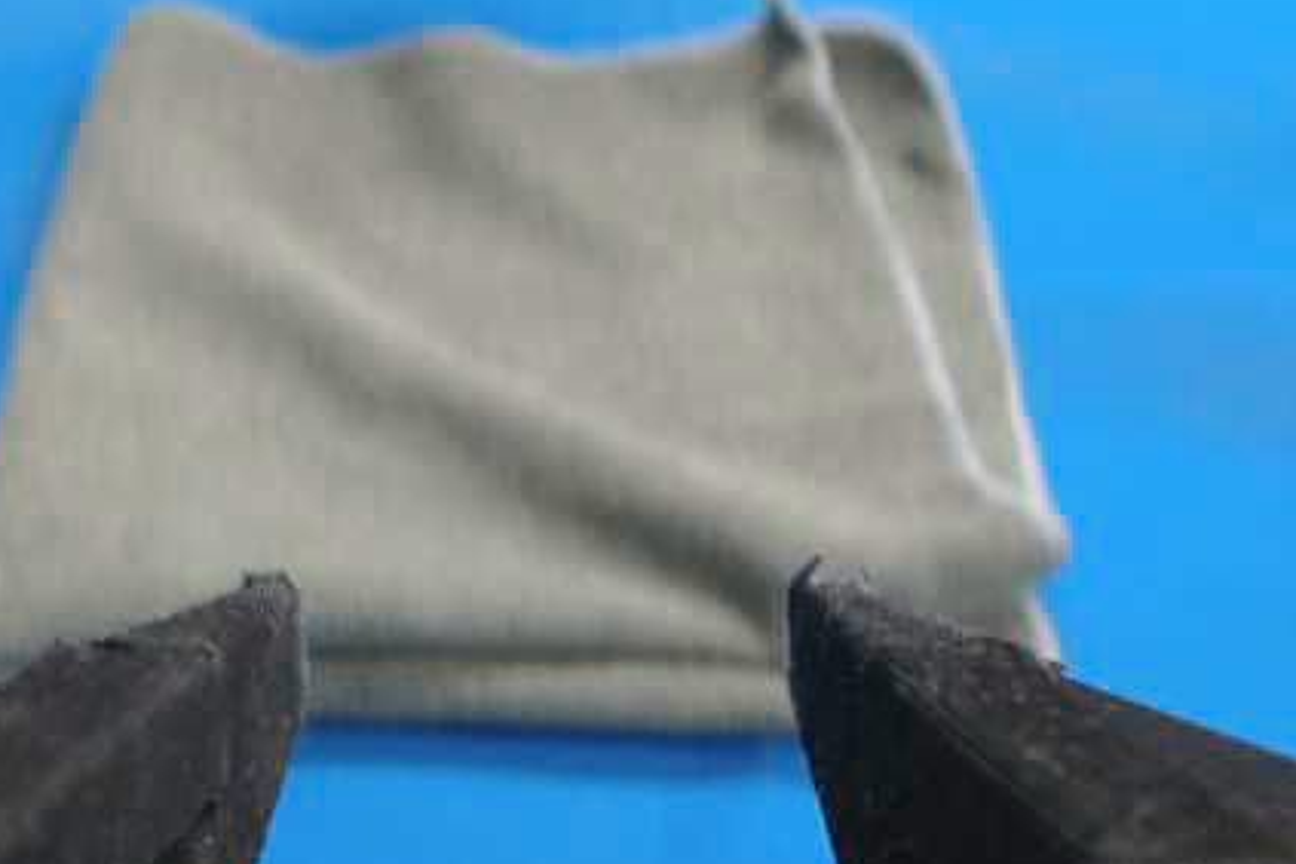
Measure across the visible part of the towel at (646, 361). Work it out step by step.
Actual span ≈ 24.3 cm
Opposite edges: (10, 361), (1012, 361)
Span in pixels = 1012 - 10 = 1002 px
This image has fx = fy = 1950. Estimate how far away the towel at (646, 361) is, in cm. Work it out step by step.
Depth = focal length * actual span / span in pixels = 1950 * 24.3 / 1002 = 47.3 cm
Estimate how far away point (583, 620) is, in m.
0.416
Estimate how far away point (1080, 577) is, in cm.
44.5
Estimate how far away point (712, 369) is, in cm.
47.5
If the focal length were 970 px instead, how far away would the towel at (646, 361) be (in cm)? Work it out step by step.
Depth = focal length * actual span / span in pixels = 970 * 24.3 / 1002 = 23.5 cm
